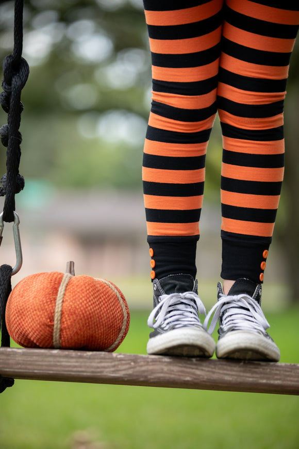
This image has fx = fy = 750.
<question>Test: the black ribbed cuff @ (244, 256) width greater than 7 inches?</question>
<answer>No.</answer>
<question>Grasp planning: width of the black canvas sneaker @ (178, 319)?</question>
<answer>Approximately 3.0 inches.</answer>
